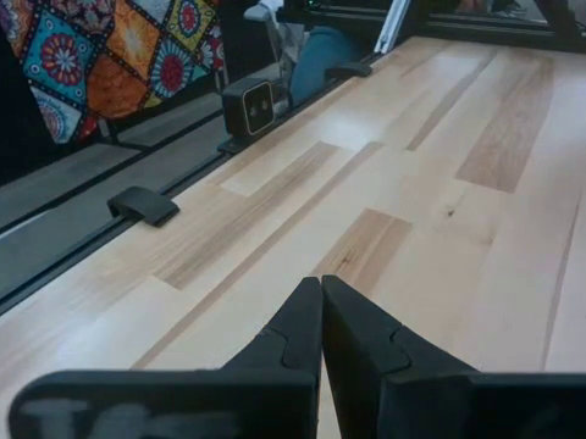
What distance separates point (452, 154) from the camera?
around 14.3 in
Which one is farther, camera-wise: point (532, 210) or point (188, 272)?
point (532, 210)
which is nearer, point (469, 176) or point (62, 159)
point (469, 176)
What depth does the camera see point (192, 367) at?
around 8.0 in
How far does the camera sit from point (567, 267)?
around 9.8 in
